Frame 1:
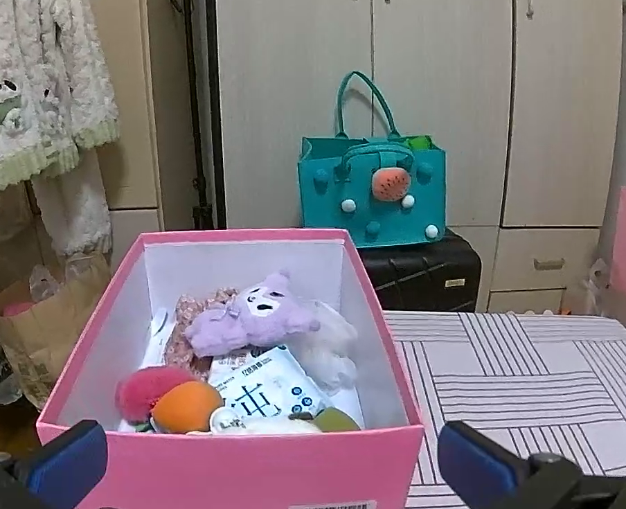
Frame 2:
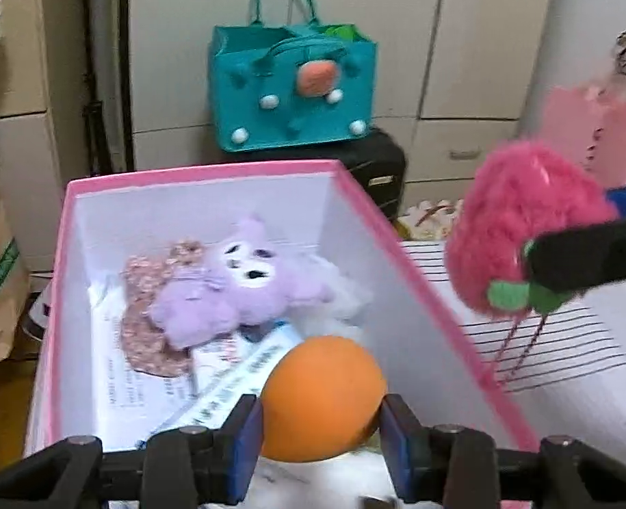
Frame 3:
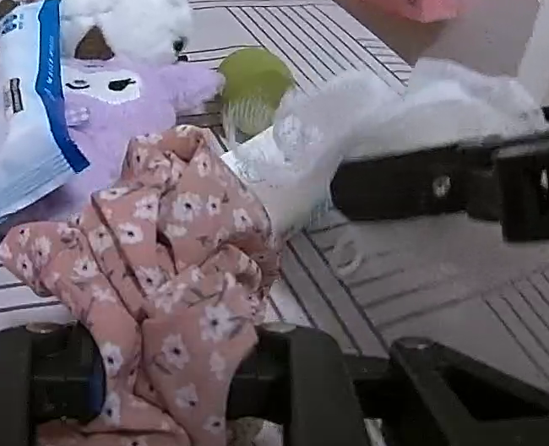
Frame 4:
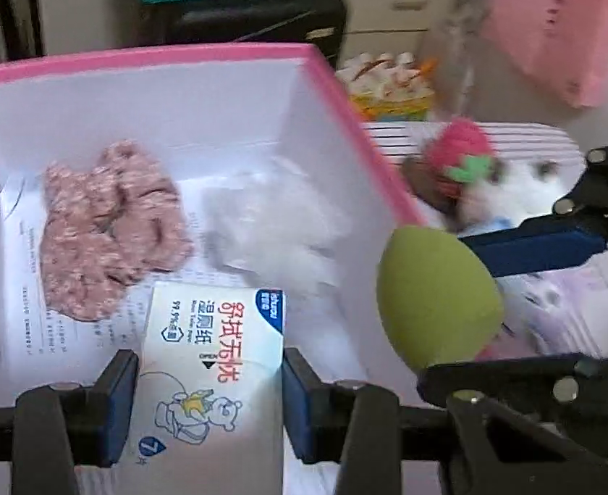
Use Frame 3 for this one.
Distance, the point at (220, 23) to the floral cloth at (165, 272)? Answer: around 0.311 meters
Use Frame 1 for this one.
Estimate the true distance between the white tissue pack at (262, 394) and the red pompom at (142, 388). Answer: around 0.095 meters
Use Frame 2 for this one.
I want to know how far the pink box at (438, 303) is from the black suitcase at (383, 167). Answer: around 0.762 meters
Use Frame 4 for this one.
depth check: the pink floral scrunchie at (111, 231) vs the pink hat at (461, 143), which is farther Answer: the pink hat
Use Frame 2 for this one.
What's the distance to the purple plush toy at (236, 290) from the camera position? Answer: around 0.328 meters
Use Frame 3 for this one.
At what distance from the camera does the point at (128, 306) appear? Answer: around 0.118 meters
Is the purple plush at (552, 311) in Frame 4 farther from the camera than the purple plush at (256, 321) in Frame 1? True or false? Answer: false
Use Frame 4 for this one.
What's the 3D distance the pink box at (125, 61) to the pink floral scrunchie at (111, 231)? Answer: around 0.100 meters
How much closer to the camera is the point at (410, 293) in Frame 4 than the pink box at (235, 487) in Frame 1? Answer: 0.076 meters
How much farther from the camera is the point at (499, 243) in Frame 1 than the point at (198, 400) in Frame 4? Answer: 1.171 meters
